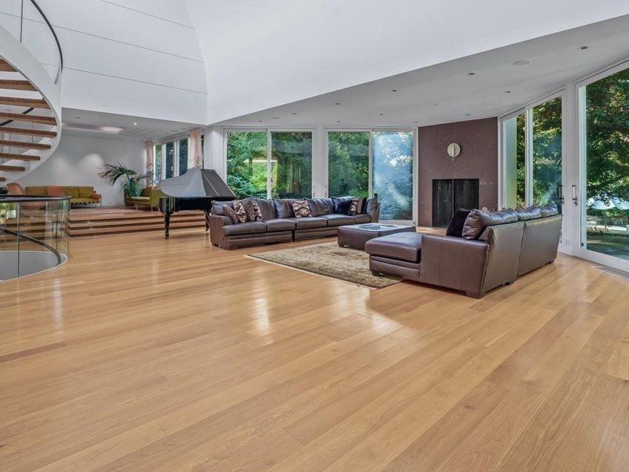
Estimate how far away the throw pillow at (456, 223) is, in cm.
405.5
